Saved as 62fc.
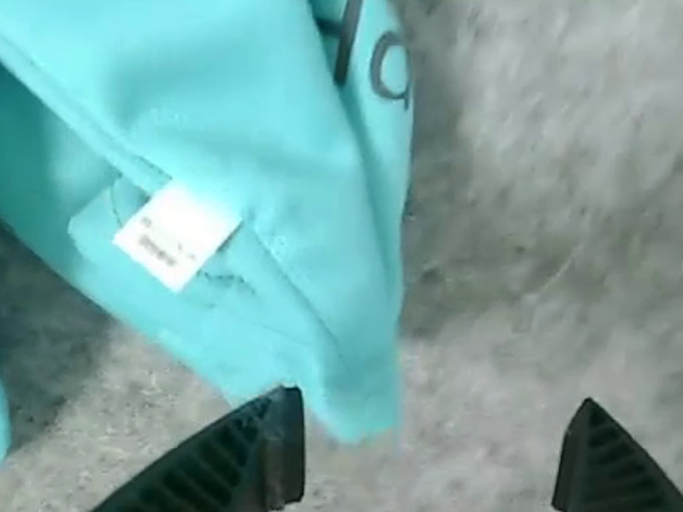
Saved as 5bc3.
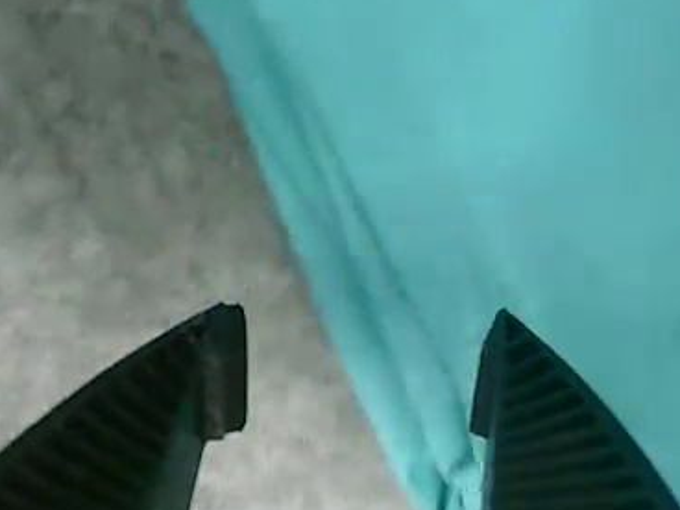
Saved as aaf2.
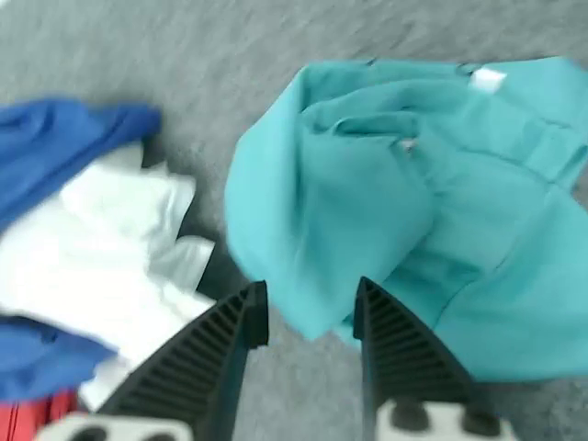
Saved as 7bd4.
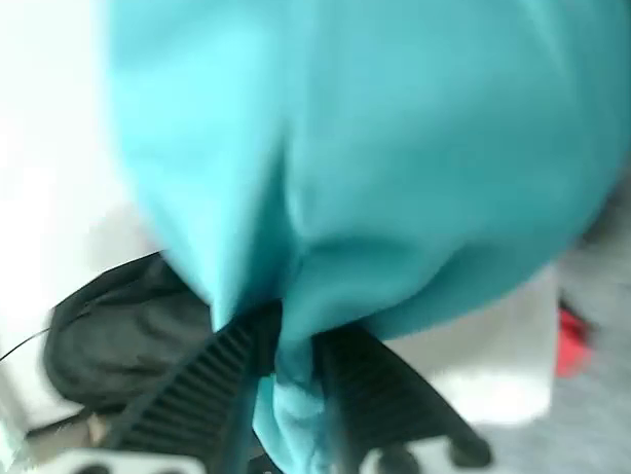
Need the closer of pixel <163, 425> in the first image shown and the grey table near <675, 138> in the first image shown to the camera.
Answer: the grey table near <675, 138> in the first image shown
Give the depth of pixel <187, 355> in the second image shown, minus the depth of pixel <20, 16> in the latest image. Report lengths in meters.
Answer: -0.247 metres
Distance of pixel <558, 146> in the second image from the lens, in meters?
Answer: approx. 0.125 metres
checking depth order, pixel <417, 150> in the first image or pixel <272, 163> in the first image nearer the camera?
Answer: pixel <272, 163> in the first image
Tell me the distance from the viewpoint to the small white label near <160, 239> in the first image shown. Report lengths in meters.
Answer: approx. 0.148 metres
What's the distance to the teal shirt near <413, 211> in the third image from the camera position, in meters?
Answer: approx. 0.210 metres
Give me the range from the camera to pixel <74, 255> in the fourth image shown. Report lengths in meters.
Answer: approx. 0.695 metres
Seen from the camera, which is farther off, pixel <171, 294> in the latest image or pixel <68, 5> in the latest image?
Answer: pixel <171, 294> in the latest image
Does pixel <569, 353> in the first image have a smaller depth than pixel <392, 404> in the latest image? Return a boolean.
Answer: false
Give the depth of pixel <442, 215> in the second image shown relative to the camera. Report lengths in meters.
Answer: approx. 0.136 metres
